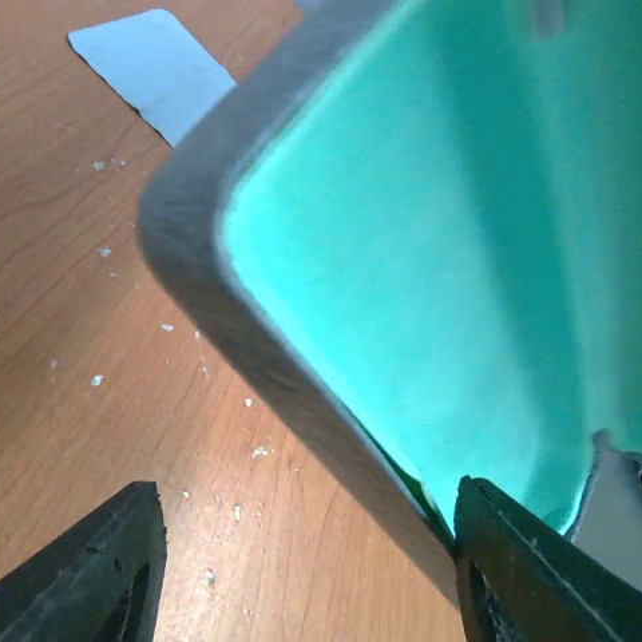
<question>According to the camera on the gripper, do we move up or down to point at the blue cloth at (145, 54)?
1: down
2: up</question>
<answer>2</answer>
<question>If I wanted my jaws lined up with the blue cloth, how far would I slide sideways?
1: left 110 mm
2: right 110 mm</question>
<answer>1</answer>
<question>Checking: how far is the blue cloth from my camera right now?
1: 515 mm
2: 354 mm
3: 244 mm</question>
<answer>2</answer>
